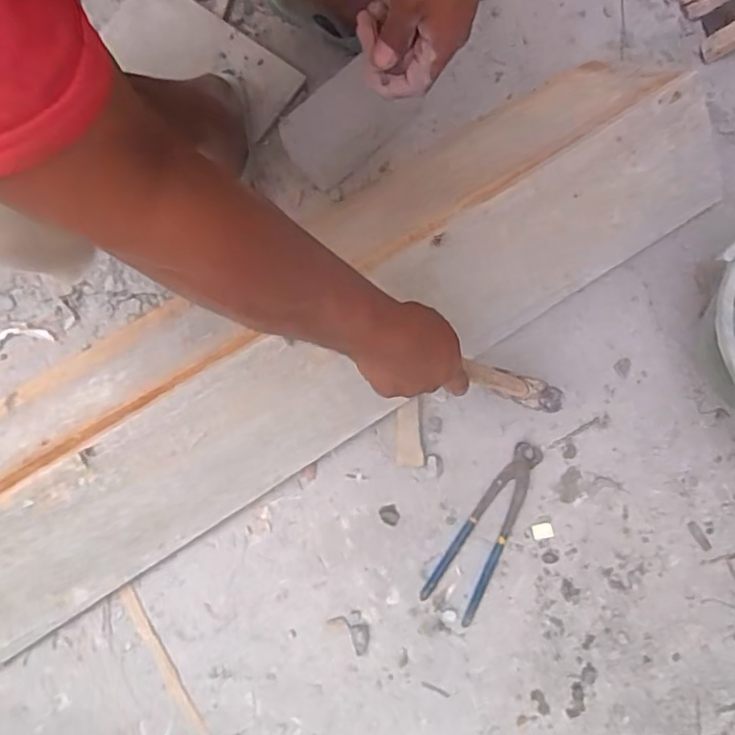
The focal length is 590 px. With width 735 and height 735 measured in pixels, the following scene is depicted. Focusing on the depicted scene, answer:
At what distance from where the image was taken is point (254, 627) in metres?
0.752

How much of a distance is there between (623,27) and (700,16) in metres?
0.113

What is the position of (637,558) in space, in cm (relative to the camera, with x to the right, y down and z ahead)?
(32.7, 22.4, 70.6)

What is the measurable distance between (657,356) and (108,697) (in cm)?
76.9

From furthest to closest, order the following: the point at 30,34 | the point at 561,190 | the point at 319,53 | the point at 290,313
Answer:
the point at 319,53 → the point at 561,190 → the point at 290,313 → the point at 30,34

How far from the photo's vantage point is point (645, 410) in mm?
718

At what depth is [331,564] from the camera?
753 mm

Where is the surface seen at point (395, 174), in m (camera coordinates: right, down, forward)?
(0.041, -0.268, 0.774)

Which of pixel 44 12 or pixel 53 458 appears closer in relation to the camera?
pixel 44 12

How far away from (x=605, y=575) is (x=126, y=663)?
0.570 m

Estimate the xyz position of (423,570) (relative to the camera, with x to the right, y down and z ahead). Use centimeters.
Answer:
(7.3, 23.7, 73.6)

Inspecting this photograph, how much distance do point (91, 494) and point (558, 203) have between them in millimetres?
617

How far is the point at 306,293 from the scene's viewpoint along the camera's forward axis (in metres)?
0.391

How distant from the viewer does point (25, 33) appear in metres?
0.222

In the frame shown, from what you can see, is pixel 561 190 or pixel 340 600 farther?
pixel 340 600

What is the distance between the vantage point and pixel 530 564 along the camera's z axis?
72.0 cm

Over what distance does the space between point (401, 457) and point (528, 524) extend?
17.3 centimetres

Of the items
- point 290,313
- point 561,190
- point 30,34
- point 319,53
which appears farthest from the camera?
point 319,53

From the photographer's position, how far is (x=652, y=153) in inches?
25.54

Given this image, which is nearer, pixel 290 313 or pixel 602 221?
pixel 290 313

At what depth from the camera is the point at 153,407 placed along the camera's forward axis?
66.2cm

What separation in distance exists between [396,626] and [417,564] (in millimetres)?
72

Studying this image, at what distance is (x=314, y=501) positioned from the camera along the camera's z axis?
0.760 metres
